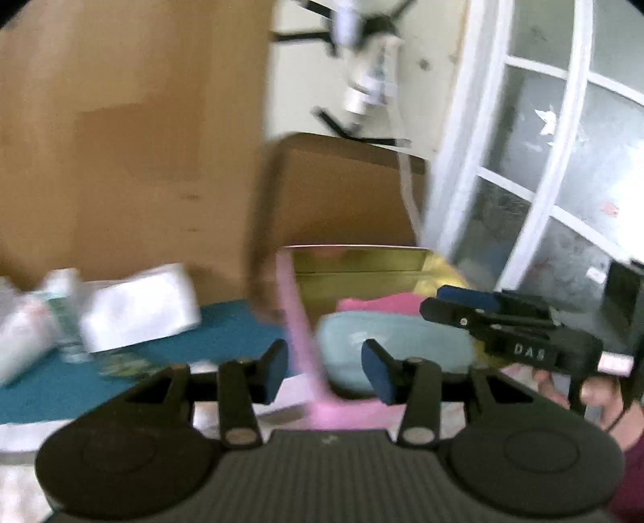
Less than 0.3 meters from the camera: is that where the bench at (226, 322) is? no
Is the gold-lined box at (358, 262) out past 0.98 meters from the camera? no
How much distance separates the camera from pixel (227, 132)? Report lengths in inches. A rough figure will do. Approximately 14 inches.
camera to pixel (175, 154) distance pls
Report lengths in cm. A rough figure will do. Somewhere near 34 centimeters.
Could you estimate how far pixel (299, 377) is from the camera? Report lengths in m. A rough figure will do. Roughly 0.33 meters from the viewpoint.
